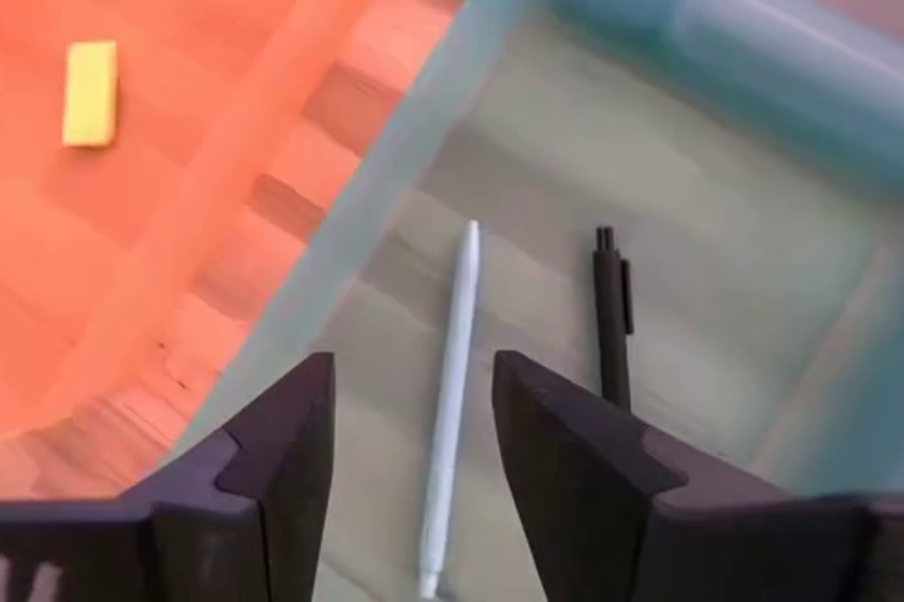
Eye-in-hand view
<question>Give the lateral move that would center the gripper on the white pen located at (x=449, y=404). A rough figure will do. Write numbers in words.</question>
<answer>right by two centimetres</answer>
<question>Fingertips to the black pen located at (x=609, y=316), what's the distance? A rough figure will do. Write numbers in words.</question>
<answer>fifteen centimetres</answer>
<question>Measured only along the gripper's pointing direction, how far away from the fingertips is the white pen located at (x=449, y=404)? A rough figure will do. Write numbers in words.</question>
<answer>eleven centimetres</answer>
